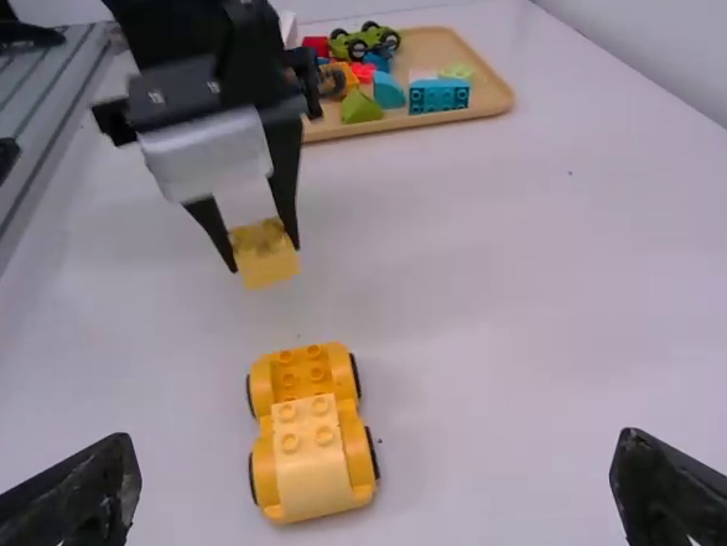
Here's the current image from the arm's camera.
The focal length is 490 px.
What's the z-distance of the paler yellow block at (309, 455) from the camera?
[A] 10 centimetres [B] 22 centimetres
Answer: B
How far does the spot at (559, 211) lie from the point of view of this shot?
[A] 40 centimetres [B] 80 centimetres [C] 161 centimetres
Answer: A
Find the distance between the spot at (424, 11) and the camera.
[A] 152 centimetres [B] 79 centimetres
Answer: B
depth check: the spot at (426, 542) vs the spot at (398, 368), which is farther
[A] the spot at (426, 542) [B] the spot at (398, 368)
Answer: B
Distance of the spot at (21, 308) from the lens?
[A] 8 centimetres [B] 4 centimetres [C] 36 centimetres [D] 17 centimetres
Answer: C
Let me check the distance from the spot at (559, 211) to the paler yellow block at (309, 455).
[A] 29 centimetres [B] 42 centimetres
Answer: A
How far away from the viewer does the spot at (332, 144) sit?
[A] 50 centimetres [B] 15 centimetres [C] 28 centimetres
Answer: A
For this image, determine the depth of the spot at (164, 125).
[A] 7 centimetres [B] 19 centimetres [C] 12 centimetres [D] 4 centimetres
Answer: B
